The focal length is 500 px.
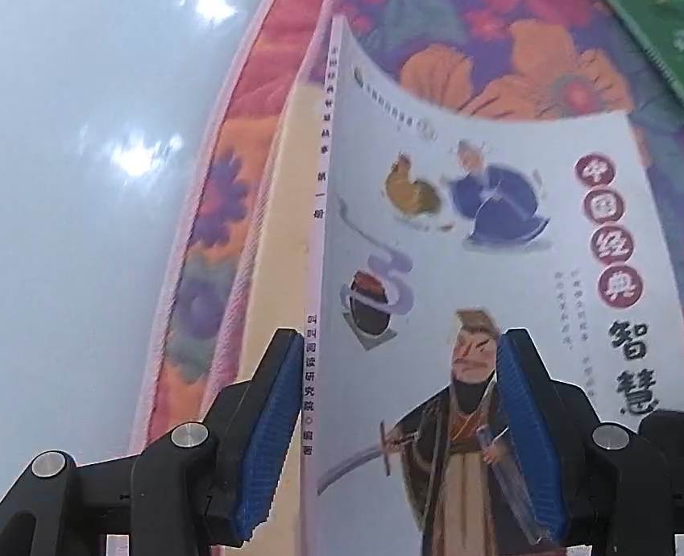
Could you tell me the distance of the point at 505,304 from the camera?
0.587 feet

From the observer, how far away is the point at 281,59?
0.745 feet

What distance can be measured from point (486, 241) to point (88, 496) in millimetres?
165

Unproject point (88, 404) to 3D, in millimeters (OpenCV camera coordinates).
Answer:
(-100, 52, 172)

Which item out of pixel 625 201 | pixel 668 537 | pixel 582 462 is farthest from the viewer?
pixel 625 201

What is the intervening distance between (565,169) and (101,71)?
0.773 ft

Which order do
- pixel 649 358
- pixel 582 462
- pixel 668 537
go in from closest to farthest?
pixel 668 537 < pixel 582 462 < pixel 649 358

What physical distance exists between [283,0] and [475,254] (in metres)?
0.176

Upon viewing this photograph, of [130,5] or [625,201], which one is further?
[130,5]

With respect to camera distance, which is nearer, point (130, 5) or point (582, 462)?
point (582, 462)

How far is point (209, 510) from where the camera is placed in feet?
0.231

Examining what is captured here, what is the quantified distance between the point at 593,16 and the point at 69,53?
0.348 metres

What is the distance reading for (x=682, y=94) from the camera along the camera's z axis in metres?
0.258

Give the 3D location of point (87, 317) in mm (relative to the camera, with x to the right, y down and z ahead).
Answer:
(-103, 18, 182)

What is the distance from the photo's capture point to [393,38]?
0.788ft

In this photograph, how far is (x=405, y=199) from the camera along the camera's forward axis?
188mm

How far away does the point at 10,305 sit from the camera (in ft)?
0.580

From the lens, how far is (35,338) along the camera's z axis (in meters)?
0.175

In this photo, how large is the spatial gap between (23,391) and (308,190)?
0.475 feet

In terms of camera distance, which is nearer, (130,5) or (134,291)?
(134,291)

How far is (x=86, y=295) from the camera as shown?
18.5 centimetres

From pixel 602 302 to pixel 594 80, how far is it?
171 millimetres

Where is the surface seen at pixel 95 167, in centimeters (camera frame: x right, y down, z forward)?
(-11.4, -4.7, 20.3)
